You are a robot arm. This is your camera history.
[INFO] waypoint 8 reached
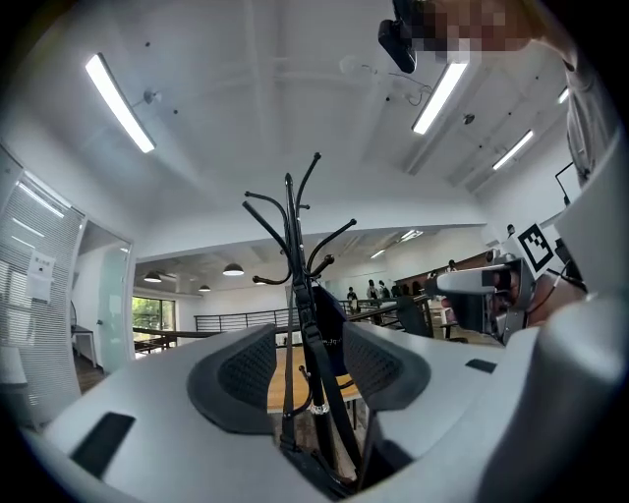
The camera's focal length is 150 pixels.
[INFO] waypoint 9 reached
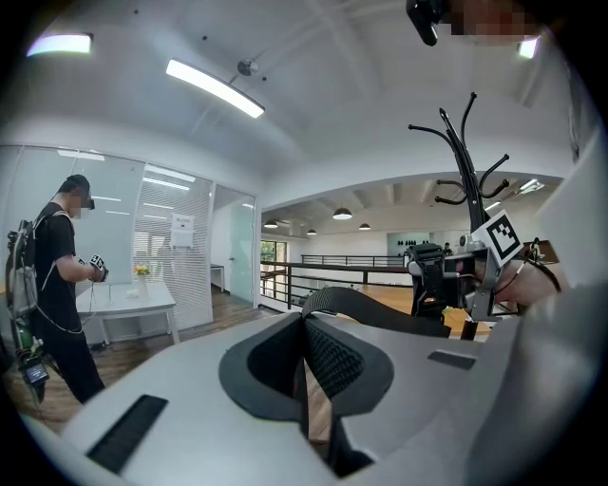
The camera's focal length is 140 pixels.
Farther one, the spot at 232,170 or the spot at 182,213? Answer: the spot at 232,170
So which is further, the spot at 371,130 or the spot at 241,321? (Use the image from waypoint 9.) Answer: the spot at 241,321
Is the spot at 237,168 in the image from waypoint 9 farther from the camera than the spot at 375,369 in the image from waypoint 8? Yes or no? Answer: yes
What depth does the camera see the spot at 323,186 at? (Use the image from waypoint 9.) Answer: 2250 mm
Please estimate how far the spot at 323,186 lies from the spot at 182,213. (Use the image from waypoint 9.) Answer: 2216 mm
